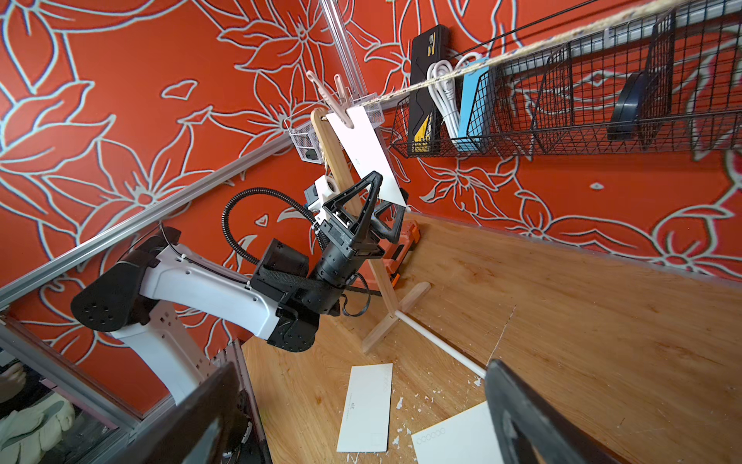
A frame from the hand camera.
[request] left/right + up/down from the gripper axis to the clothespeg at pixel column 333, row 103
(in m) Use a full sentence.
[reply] In the gripper's frame, pointing the fingers straight at the clothespeg at pixel column 333, row 103 calls for a shift of 0.039 metres to the left and 0.071 metres up.
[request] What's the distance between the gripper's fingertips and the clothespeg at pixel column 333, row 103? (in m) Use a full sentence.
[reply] The gap between the jaw tips and the clothespeg at pixel column 333, row 103 is about 0.299 metres.
